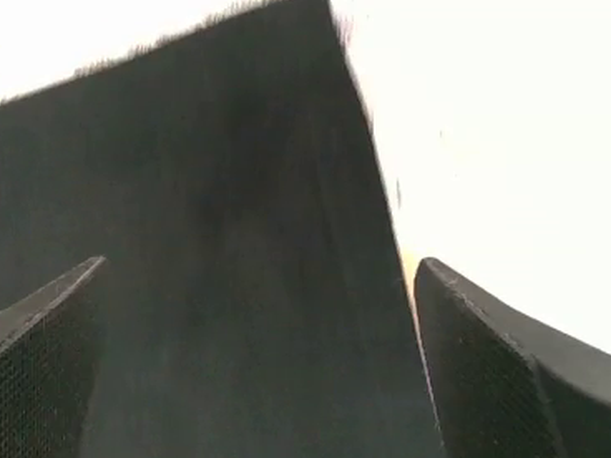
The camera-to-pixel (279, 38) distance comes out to 18.8cm.
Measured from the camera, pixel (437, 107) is 19.5cm away.
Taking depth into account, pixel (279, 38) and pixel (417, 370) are 11.9cm apart.
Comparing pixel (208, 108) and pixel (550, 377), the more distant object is pixel (208, 108).
